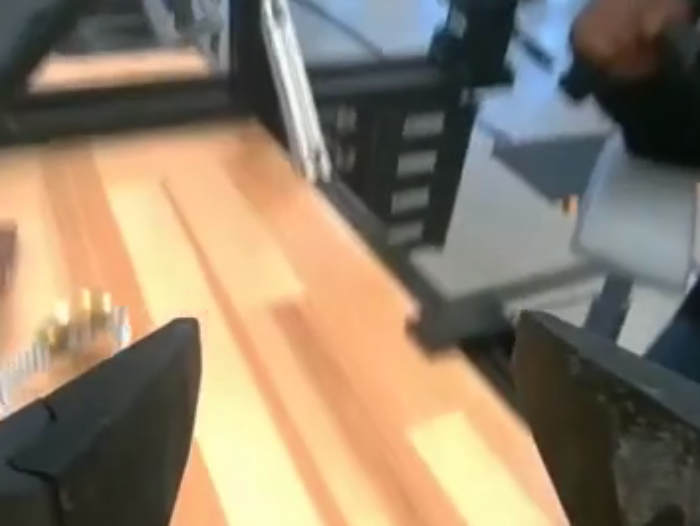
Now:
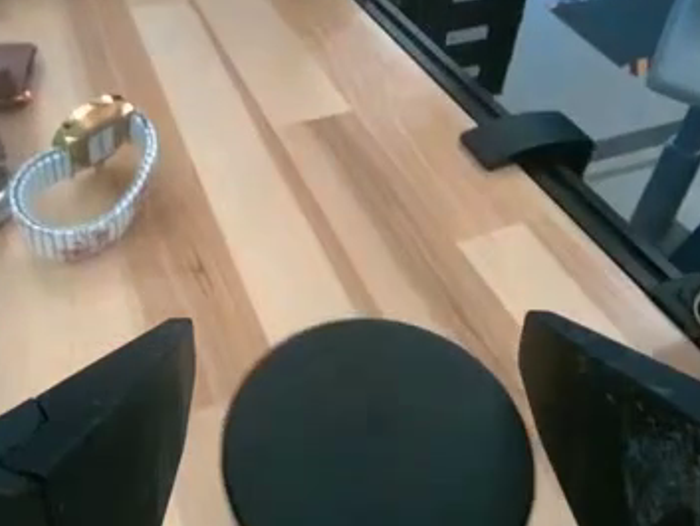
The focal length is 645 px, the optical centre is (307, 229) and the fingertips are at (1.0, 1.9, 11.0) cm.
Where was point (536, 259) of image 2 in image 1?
[475, 447]
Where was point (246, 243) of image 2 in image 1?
[217, 448]
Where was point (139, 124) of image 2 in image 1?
[115, 310]
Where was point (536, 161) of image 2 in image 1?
[473, 343]
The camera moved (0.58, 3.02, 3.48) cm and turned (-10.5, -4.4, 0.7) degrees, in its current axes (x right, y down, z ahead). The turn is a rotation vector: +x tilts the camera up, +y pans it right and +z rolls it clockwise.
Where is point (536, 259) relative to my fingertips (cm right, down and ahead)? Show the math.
Same point in image 1: (475, 447)
Lens distortion: small
Without the rotation = (475, 447) rotated by (10.5, 4.4, -0.7) degrees = (523, 323)
Shift in y = 323 - 259 = 64 px
Pixels from centre = 323 - 229 = 94 px
Depth = (focal length * move down - pixels from centre * move ahead) / shift = (645 * 3.02 - 94 * 3.48) / 64 = (1947.9 - 327.12) / 64 = 1620.78 / 64 = 25.3 cm
Right of the camera = (x - centre x) * depth / focal length = (536 - 307) * 25.3 / 645 = 9.0 cm
Down from the camera = (y - centre y) * depth / focal length = (259 - 229) * 25.3 / 645 = 1.2 cm
From the fingertips = (right, down, depth) - fingertips = (9.0, 1.2, 25.3) - (1.0, 1.9, 11.0) = (8.0, -0.7, 14.3) cm
Between the fingers? no
